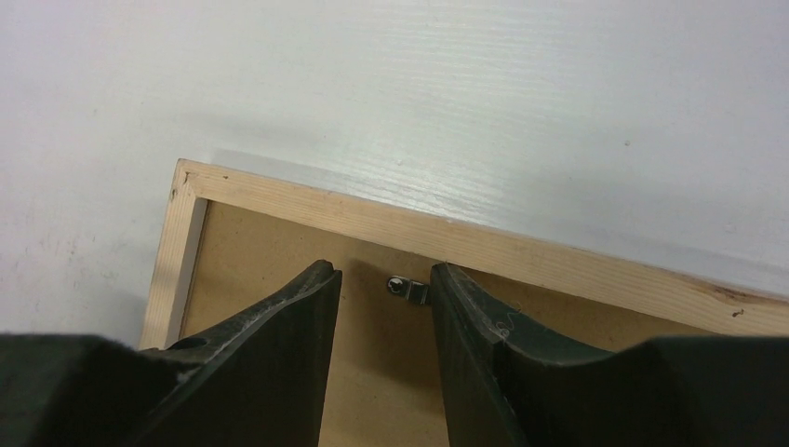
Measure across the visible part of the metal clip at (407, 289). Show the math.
True size ~ 1.6 cm
Edge pixels: (387, 284), (426, 295)
Size in the image = sqrt((426 - 387)**2 + (295 - 284)**2) = 41 px
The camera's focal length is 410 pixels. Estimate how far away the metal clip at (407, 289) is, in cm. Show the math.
Depth = focal length * true size / size in the image = 410 * 1.6 / 41 = 16.0 cm
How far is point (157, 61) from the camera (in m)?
0.20
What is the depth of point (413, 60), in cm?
16.5
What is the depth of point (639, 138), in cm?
13.9
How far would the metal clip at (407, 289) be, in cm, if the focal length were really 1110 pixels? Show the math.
Depth = focal length * true size / size in the image = 1110 * 1.6 / 41 = 43.3 cm
